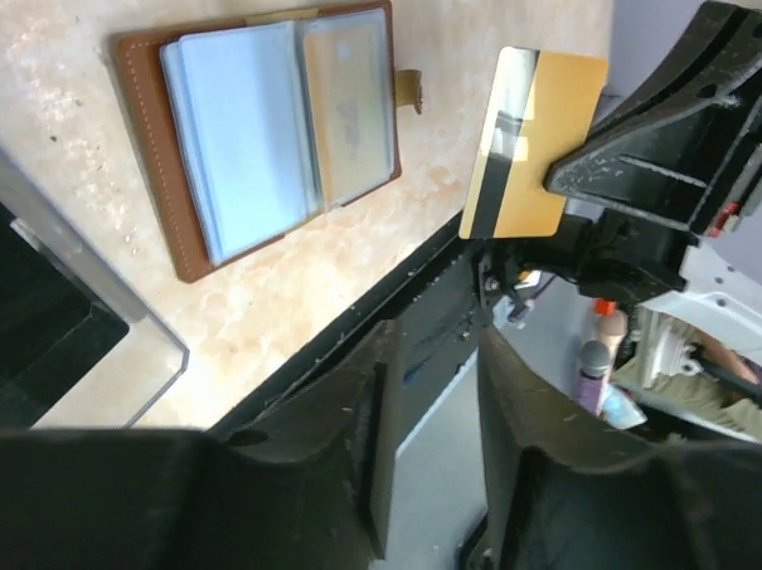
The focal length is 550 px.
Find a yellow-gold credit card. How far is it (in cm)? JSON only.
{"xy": [547, 82], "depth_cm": 22.4}
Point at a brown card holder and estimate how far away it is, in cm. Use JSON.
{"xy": [139, 44], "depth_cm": 19.5}
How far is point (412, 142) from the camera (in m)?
0.362
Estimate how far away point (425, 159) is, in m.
0.380
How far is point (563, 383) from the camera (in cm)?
85.7
